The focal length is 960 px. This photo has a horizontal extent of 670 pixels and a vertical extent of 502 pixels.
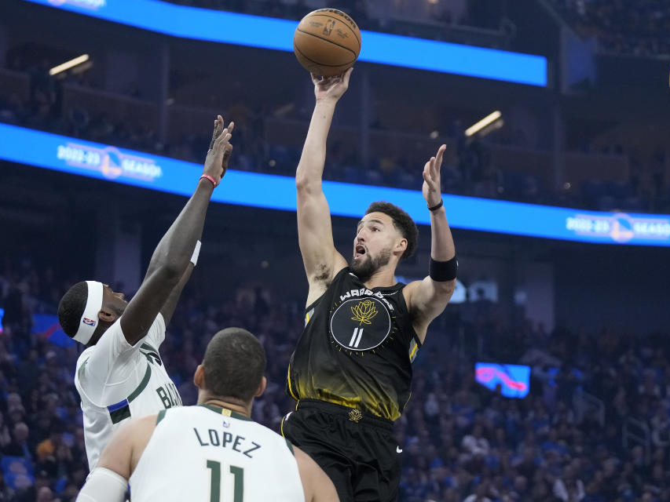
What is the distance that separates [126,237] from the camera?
22288mm

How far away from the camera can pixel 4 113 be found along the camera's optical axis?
18.3 metres

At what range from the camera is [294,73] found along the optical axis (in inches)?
990

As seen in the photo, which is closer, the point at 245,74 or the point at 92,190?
the point at 92,190

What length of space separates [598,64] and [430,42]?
510 cm

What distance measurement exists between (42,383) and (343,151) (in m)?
12.5

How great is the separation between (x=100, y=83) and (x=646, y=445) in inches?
585

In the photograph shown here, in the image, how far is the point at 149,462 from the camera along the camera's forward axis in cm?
298

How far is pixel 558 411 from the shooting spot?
1962 cm

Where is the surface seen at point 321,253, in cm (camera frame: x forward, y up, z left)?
(507, -1, 7)

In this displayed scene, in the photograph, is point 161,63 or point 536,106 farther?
point 536,106

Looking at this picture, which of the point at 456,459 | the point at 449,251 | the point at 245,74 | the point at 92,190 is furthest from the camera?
the point at 245,74

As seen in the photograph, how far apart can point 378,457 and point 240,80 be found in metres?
22.1

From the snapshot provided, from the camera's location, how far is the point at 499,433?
1753 centimetres

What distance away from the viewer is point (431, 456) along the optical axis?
1626cm

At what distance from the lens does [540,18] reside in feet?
88.5

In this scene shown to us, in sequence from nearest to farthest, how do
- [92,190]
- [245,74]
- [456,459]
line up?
[456,459]
[92,190]
[245,74]

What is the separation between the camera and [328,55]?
5.69m

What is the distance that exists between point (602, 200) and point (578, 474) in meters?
9.53

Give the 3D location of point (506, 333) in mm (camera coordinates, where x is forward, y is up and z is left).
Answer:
(22313, -1920, -3967)

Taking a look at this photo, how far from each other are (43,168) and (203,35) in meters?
5.87

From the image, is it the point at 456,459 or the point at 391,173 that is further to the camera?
the point at 391,173

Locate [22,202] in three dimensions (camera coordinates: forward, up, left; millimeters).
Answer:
(21910, 1108, 7168)
